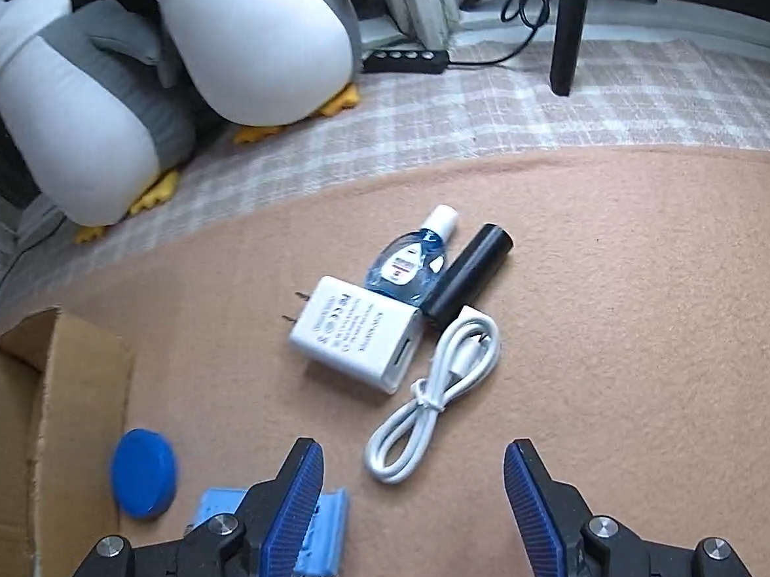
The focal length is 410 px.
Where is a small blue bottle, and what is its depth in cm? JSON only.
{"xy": [411, 262], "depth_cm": 17.3}
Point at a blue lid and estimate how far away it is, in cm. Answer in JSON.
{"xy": [142, 465], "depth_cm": 17.6}
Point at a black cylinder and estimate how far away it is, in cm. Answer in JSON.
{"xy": [469, 273], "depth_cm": 16.8}
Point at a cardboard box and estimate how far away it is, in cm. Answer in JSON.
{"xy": [80, 383], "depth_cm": 16.9}
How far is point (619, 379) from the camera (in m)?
0.149
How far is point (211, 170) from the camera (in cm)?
27.6
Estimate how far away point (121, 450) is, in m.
0.182
